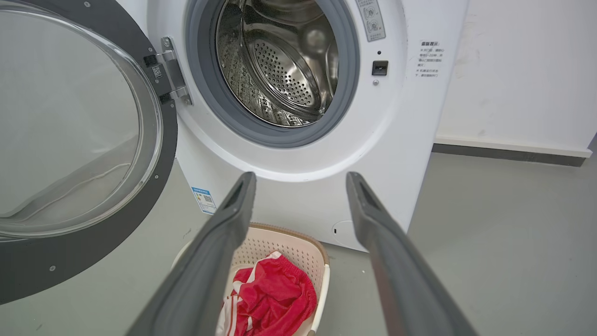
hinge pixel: column 172, row 70
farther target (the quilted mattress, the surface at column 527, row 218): No quilted mattress in this image.
